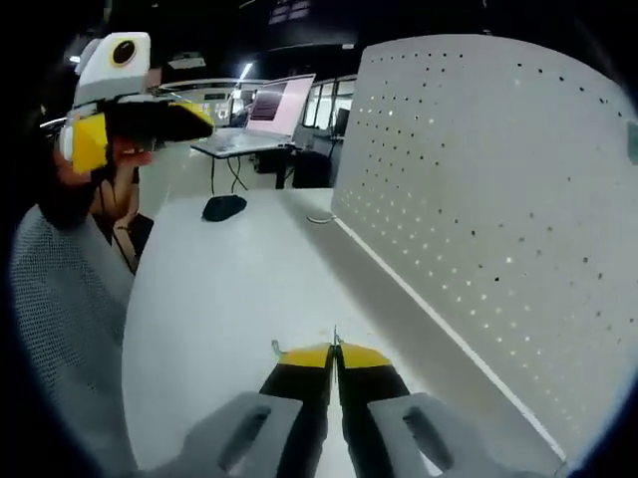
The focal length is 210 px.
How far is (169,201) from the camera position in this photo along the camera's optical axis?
0.400m

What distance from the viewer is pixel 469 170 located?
0.184 metres

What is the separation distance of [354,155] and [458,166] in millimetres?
204

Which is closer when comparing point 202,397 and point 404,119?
point 202,397

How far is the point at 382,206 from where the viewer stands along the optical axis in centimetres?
31.7

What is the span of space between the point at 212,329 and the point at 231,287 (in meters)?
0.066

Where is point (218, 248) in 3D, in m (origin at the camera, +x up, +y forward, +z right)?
(-0.007, 0.297, -0.174)

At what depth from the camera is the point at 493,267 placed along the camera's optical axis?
0.173m

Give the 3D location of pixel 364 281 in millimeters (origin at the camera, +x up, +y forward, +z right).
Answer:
(-53, 296, 48)

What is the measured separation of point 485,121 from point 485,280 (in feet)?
0.563

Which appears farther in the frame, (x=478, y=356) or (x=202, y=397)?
(x=478, y=356)

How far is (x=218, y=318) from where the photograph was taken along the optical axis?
197mm

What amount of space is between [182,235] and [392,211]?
0.350 meters

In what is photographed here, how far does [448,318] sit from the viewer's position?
23.0cm

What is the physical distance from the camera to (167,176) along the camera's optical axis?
2.368 metres

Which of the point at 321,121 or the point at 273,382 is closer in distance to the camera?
the point at 273,382

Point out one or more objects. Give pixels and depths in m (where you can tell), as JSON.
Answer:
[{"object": "dark mouse", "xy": [222, 207], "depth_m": 0.371}, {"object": "mounting plate", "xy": [498, 199], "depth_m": 0.159}, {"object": "laptop", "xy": [279, 105], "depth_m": 0.602}, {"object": "small metal hook", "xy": [336, 340]}]

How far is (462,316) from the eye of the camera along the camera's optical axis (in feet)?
0.694
